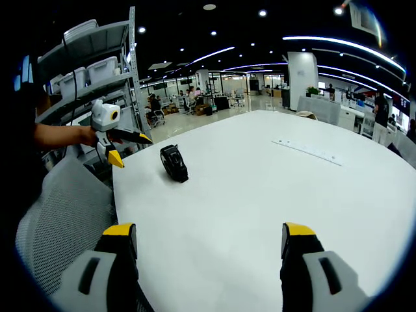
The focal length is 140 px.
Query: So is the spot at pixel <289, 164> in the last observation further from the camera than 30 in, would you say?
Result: No
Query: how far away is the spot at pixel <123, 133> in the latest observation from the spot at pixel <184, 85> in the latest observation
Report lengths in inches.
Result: 258.8
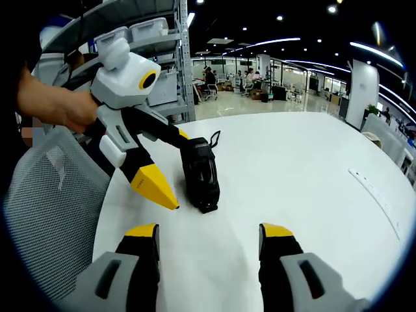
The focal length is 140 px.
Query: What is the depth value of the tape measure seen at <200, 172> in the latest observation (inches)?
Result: 7.0
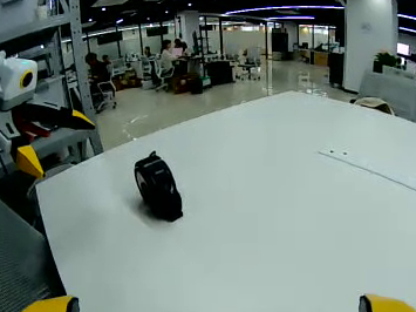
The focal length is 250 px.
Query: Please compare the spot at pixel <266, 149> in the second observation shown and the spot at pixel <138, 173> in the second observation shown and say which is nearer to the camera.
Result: spot at pixel <138, 173> in the second observation shown
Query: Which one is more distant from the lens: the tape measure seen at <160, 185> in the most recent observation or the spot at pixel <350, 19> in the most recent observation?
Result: spot at pixel <350, 19> in the most recent observation
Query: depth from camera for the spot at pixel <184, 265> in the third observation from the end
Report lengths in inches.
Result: 6.6
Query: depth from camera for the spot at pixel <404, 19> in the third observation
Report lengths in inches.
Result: 158.7
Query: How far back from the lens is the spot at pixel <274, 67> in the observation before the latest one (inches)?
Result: 175.1
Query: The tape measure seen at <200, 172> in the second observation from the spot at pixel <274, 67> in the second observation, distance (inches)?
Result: 255.5
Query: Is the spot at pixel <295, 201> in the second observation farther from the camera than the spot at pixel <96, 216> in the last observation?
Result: No
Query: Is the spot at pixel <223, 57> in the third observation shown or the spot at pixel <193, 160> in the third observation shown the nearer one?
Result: spot at pixel <193, 160> in the third observation shown
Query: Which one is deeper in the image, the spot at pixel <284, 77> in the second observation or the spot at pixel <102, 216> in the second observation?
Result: spot at pixel <284, 77> in the second observation
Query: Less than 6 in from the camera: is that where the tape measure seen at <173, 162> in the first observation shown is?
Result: No
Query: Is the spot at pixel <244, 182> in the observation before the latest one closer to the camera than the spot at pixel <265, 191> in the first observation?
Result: Yes
